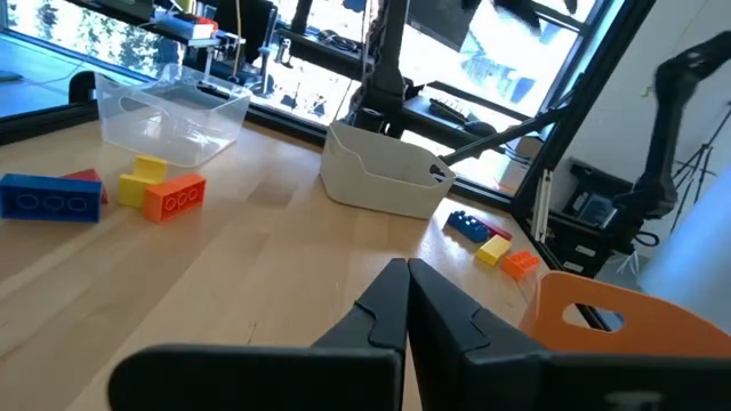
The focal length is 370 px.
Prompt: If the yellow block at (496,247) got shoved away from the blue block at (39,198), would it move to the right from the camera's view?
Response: yes

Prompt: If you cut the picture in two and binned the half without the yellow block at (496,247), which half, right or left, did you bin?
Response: left

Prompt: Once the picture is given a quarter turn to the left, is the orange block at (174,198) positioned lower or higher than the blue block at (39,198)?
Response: higher

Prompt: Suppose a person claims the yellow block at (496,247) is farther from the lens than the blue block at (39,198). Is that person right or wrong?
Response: right

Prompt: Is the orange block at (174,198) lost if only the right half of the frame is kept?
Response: yes

